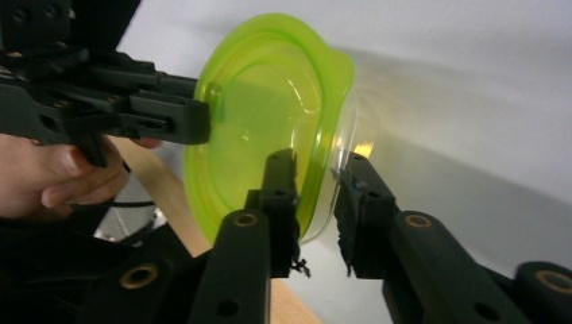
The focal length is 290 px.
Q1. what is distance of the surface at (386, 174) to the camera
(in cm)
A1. 15.3

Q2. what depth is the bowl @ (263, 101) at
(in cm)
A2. 13.7

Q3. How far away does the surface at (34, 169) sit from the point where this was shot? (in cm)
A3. 17.9

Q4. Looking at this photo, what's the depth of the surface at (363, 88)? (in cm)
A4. 17.4

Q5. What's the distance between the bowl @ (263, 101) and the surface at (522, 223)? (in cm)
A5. 11.8

